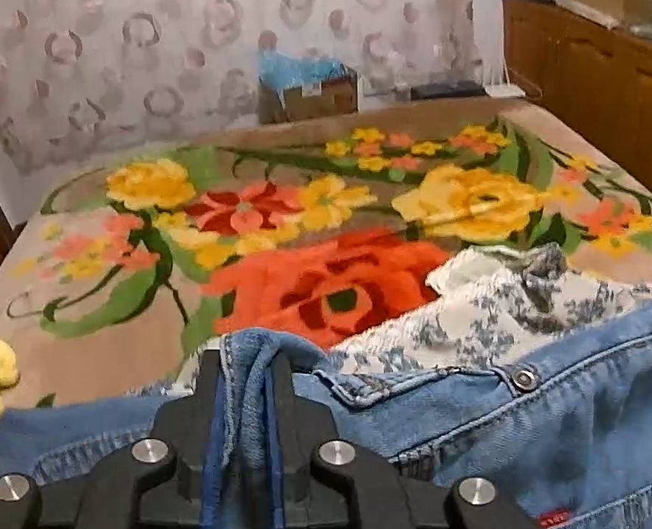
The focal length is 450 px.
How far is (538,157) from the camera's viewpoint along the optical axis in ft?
3.24

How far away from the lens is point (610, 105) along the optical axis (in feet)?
4.43

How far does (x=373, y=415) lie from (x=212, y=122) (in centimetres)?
179.5

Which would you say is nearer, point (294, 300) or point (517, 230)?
point (294, 300)

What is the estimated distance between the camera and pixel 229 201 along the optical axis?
0.89m

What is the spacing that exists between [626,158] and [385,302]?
1320 mm

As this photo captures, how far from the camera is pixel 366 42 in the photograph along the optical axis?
1699 mm

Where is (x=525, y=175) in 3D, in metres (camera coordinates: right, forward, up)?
(0.446, 0.922, 0.190)

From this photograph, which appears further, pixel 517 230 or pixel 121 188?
pixel 121 188

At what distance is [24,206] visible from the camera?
1735 mm

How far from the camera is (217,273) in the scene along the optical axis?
70.9 cm

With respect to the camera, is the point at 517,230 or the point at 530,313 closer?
the point at 530,313

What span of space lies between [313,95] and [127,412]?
1550 mm

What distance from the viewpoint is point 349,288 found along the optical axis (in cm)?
67.8

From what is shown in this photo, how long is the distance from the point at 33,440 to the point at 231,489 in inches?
4.18

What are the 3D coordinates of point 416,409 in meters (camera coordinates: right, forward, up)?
(0.027, 0.125, -0.041)

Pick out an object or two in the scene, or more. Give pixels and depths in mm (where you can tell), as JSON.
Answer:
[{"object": "bed", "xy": [334, 231], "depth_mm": 796}, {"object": "blue-and-white floral quilt", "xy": [488, 313], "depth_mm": 578}, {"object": "pants", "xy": [627, 467]}]

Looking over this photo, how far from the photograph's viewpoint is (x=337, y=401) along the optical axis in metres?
0.12
